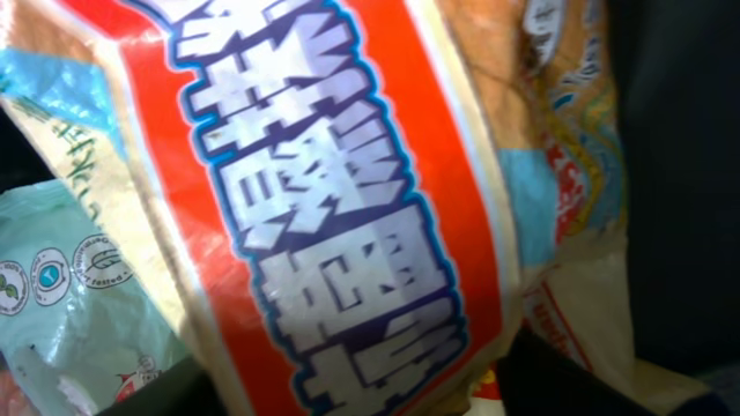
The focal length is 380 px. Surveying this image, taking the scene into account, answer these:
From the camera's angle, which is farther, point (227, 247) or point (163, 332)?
point (163, 332)

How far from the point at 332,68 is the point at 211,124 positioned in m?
0.022

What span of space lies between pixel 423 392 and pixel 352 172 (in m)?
0.043

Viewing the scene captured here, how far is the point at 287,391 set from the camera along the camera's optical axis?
6.4 centimetres

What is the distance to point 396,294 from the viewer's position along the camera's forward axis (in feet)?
0.207

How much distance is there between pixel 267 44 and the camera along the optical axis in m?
0.063

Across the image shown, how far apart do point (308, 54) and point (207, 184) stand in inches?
1.07

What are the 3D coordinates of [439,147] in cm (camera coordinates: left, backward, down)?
(-1.1, -6.3, -1.0)

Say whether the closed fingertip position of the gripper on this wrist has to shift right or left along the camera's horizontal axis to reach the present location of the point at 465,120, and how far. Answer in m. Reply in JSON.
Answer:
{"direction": "right", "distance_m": 0.017}

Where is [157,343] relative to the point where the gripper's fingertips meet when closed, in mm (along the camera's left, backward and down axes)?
(57, -5, 3)

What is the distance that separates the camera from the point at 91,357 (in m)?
0.096

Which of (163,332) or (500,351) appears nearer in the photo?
(500,351)

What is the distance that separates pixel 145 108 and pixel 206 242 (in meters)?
0.026

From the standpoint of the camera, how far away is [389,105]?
6.2cm

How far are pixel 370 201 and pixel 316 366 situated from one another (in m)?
0.029

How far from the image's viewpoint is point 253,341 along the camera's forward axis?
0.062 m

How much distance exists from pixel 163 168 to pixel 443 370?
0.061 meters

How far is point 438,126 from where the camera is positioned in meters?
0.063

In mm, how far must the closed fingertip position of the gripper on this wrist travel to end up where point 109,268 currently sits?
69

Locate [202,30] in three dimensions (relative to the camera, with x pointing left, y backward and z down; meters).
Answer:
(0.029, -0.064, -0.030)

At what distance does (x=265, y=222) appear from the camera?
0.061 meters

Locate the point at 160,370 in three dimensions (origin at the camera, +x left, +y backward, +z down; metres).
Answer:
(0.057, -0.100, 0.043)

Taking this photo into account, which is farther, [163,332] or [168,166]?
[163,332]

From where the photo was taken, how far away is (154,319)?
100 mm
